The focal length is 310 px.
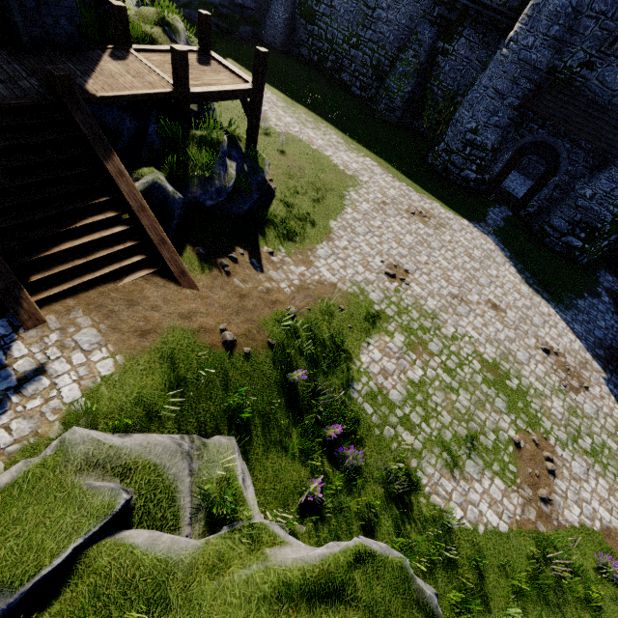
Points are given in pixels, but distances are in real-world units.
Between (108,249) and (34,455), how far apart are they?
4.34 metres

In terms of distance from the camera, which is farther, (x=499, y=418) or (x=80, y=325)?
(x=499, y=418)

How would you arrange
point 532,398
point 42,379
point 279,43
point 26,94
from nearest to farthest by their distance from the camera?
1. point 42,379
2. point 26,94
3. point 532,398
4. point 279,43

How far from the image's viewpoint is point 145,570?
13.5 ft

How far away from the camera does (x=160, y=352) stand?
6.60 metres

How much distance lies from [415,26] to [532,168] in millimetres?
14008

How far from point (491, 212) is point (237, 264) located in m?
17.8

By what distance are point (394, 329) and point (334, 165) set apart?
10791mm

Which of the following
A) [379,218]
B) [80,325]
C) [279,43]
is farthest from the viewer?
[279,43]

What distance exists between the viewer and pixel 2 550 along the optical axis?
3832 millimetres

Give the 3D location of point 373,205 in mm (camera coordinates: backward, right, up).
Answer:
(-15797, 3283, 5307)

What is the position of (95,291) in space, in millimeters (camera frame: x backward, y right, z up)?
(-6816, -4718, 394)

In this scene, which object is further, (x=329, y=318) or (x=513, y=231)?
(x=513, y=231)

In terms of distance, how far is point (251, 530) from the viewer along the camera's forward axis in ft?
16.6

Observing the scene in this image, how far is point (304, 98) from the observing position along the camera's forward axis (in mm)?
22297

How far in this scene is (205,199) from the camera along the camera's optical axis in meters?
8.87

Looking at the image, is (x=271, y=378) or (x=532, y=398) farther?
(x=532, y=398)

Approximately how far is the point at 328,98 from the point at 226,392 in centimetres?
2436

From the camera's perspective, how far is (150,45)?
10.4 m

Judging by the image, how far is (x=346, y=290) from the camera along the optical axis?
11648 millimetres

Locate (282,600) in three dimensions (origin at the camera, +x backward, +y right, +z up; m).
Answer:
(-4.55, -0.39, -4.28)

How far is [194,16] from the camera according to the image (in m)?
26.0

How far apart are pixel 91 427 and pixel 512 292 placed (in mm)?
16359
